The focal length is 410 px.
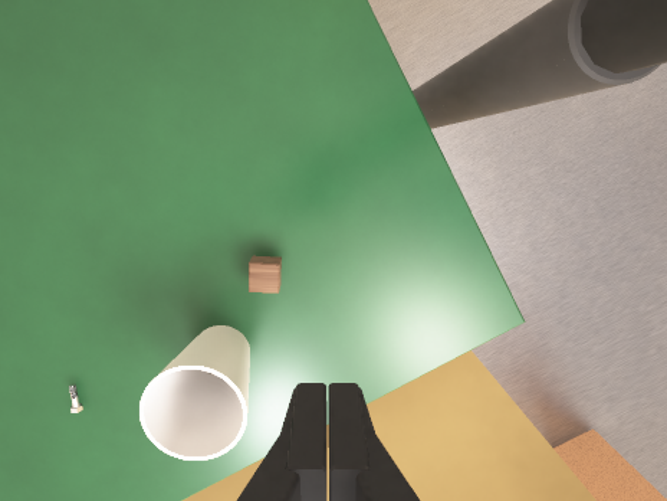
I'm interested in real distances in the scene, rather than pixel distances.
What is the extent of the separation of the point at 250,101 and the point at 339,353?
239 mm

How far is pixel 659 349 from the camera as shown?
1483 mm

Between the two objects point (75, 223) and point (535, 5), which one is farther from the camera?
point (535, 5)

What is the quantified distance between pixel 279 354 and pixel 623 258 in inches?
56.43

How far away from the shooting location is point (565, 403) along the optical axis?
151.2cm

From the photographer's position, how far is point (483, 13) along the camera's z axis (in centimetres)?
120.8

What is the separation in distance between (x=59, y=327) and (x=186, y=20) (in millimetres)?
291

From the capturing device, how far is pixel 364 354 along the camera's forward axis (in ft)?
1.292

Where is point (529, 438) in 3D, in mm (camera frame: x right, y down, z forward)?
(334, 321, 718)

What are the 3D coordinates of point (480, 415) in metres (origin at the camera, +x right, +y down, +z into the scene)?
(0.287, 0.322, 0.818)

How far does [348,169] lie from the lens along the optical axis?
35.5cm

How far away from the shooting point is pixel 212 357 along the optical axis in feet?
0.992

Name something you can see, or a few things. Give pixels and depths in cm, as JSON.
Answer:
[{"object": "cup", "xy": [200, 398], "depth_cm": 35.5}, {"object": "bolt", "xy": [75, 399], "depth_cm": 38.0}, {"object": "block", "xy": [265, 274], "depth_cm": 34.4}]

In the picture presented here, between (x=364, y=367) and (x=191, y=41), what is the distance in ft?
1.058

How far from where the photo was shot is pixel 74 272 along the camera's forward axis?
361mm

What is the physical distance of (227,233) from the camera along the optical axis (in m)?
0.361

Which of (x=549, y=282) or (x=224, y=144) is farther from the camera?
(x=549, y=282)

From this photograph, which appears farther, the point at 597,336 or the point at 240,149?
the point at 597,336
